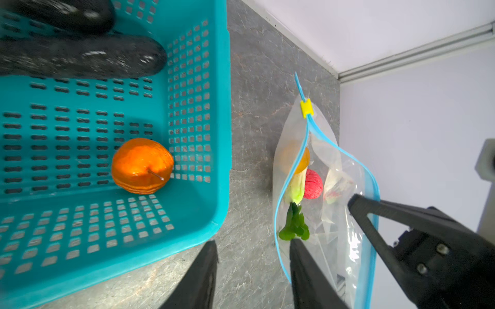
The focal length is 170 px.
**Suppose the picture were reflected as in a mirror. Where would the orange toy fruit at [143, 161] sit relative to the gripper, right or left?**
Right.

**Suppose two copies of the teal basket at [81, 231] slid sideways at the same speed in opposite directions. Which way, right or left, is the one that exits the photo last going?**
Right.

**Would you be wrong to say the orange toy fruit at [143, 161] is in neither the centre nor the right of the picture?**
No.

